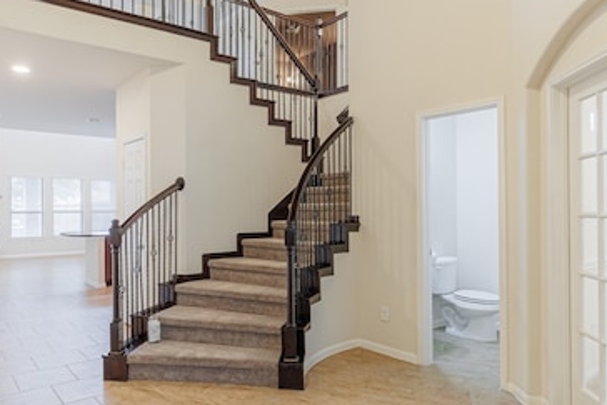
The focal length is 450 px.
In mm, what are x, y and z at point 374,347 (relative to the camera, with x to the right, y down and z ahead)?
(614, 1309, 4133)

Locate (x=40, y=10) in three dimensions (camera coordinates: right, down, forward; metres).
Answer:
(-2.09, -1.52, 3.40)

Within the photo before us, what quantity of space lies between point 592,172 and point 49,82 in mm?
4839

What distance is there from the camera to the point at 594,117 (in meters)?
2.75

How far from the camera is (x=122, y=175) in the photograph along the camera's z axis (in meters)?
5.09

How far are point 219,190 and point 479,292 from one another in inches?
112

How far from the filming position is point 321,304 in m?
3.90

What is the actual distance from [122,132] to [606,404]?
15.8 feet

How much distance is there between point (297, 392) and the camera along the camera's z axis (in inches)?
126

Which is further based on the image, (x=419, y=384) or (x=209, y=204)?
(x=209, y=204)

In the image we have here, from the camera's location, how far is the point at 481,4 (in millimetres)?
3446

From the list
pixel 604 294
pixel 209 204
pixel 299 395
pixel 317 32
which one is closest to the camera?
pixel 604 294

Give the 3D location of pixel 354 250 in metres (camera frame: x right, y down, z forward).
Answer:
(0.45, 0.45, 4.27)

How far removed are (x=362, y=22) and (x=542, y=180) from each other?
7.12 feet

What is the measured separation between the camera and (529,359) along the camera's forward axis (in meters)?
3.12

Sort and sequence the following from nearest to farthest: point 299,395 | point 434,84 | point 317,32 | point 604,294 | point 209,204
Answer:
point 604,294
point 299,395
point 434,84
point 209,204
point 317,32

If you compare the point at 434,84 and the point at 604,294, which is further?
the point at 434,84

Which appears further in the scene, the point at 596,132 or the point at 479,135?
the point at 479,135

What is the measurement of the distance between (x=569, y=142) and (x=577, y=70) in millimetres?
473

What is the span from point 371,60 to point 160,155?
2.24m

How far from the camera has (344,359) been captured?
392 cm

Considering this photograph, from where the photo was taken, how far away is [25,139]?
1111 cm

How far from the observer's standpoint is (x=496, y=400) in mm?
3197
